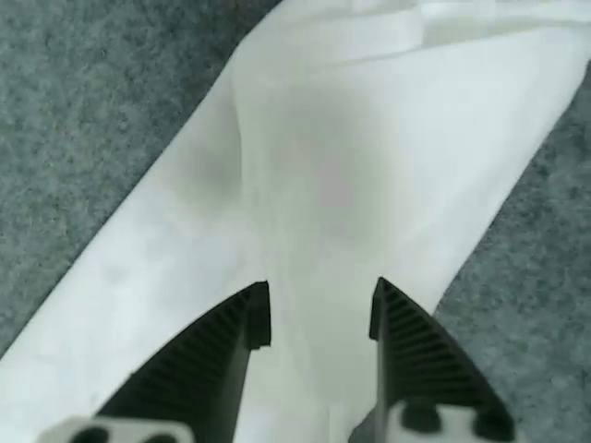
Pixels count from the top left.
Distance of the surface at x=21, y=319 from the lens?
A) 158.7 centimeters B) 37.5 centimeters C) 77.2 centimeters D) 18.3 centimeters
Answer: D
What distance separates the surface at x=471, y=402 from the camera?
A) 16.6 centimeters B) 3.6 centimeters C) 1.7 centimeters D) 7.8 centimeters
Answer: D
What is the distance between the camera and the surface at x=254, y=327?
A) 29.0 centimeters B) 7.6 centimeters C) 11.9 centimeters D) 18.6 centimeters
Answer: C
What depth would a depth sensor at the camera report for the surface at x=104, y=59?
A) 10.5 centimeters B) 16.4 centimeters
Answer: B
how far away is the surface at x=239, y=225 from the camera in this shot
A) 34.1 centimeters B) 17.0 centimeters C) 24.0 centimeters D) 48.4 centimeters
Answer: B
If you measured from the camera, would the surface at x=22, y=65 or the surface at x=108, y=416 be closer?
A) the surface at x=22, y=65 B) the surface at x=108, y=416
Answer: B
